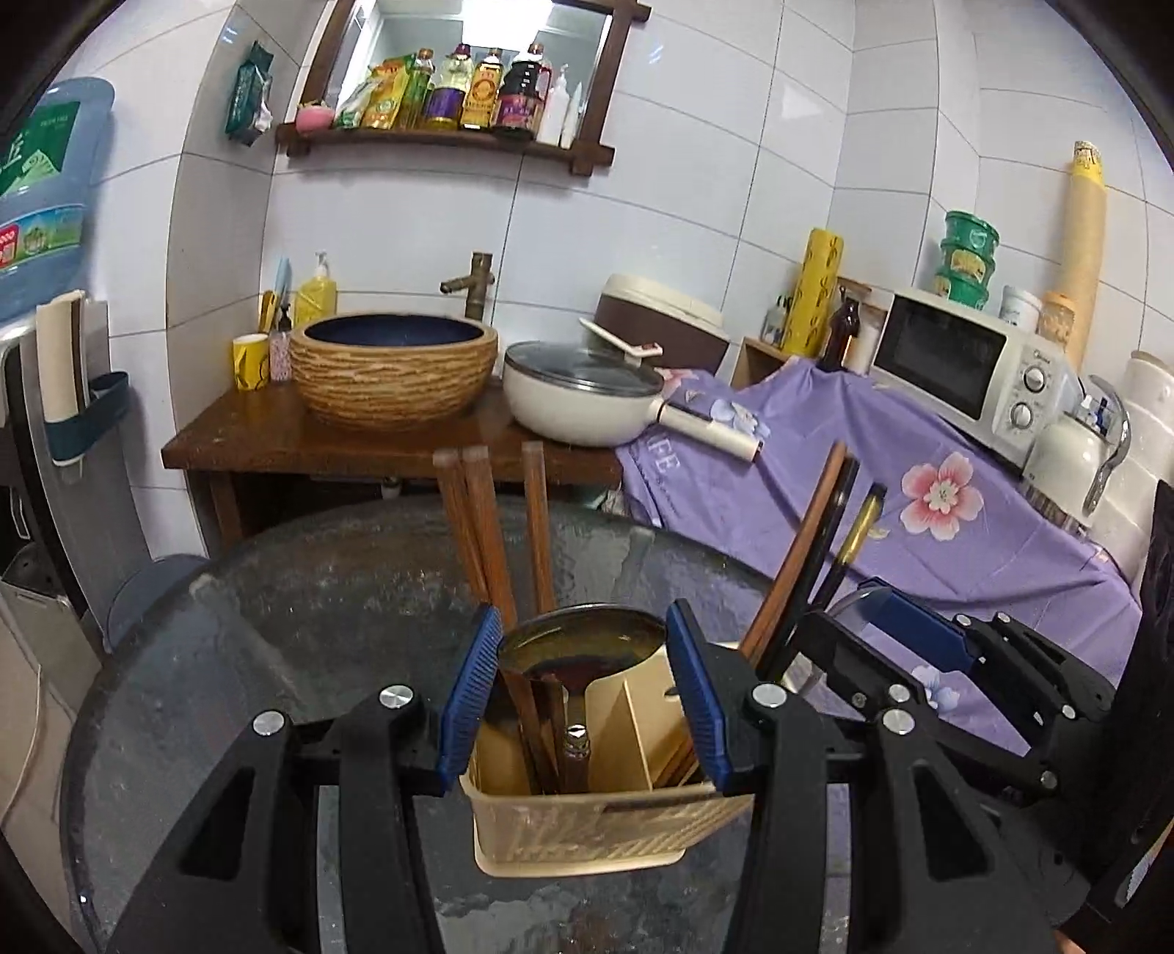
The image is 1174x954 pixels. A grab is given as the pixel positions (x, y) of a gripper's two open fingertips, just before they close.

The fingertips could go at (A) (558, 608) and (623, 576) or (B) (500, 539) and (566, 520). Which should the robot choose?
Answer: B

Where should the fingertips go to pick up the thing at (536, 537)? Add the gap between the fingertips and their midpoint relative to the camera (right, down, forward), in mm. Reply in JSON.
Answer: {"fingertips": [[501, 539], [569, 524]], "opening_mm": 29, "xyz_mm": [-18, 14, 164]}

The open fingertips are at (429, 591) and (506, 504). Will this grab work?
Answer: Yes

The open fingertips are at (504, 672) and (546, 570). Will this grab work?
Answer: No

